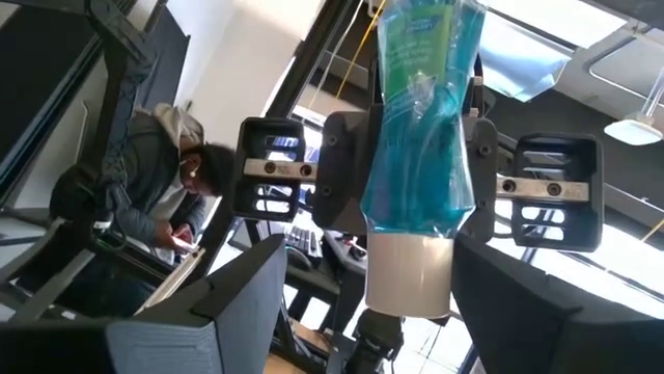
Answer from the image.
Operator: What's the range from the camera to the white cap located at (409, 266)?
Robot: Estimated at 0.094 m.
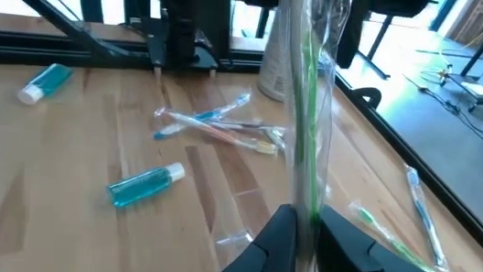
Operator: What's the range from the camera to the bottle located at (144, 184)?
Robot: Estimated at 0.367 m.
